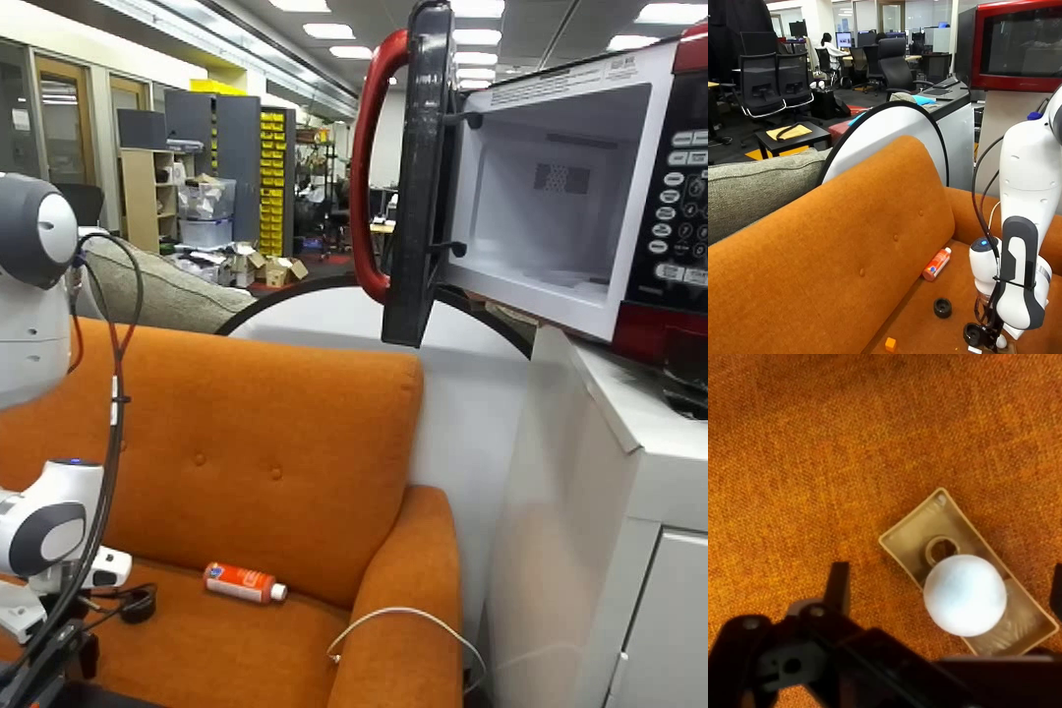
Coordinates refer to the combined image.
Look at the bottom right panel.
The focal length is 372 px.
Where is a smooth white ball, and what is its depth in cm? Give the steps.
Position in the image: (965, 595)
Endpoints: (944, 559), (987, 632)
Size in pixels = √((987 − 944)² + (632 − 559)²) = 85 px
Physical size ≈ 3.7 cm
Depth = focal length × physical size ÷ size in pixels = 372 × 3.7 ÷ 85 = 16.2 cm
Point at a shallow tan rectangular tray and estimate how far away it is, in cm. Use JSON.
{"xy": [1016, 625], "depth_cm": 18.7}
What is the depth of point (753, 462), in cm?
19.9
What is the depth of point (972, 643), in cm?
19.1
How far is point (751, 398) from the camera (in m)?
0.197
